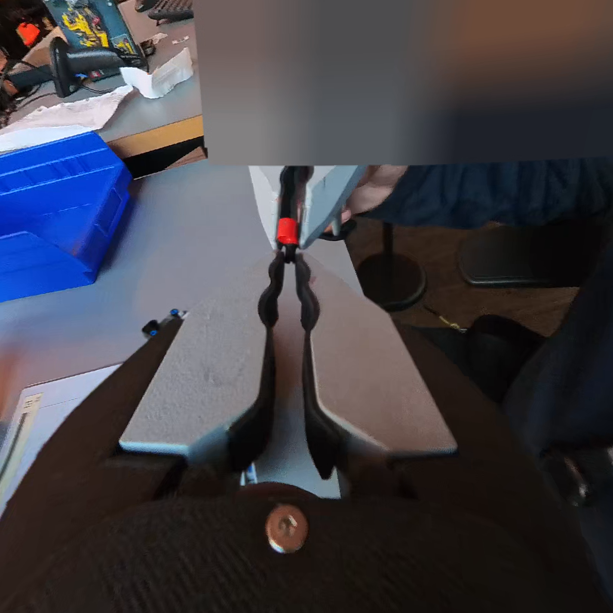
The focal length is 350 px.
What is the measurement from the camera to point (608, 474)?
8.04 inches

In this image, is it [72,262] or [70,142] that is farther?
[70,142]

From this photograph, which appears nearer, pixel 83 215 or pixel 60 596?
pixel 60 596

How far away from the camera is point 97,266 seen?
1.393 feet

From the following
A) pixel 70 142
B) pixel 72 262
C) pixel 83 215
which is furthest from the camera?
pixel 83 215

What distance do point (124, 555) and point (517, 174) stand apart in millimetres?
365

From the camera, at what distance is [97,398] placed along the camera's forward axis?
0.238 feet

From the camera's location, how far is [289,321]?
1.110ft

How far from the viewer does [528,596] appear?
4.7 cm

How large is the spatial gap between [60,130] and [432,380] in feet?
2.242

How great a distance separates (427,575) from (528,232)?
17.87 inches

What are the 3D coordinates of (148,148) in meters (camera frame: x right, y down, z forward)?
(-0.252, -0.253, 0.522)

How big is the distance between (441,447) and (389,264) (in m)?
1.180

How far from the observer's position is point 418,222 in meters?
0.329

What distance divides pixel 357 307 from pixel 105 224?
0.449m

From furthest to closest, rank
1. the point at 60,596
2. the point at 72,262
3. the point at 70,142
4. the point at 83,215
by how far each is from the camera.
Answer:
the point at 83,215
the point at 70,142
the point at 72,262
the point at 60,596

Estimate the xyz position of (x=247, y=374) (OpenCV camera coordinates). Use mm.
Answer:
(-14, 15, 80)

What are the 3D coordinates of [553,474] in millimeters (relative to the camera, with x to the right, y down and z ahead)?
(153, 104, 232)

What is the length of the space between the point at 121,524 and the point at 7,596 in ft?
0.052

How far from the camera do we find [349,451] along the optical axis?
0.070 metres

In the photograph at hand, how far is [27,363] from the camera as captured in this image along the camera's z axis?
14.44 inches

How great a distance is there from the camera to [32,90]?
76.2 centimetres
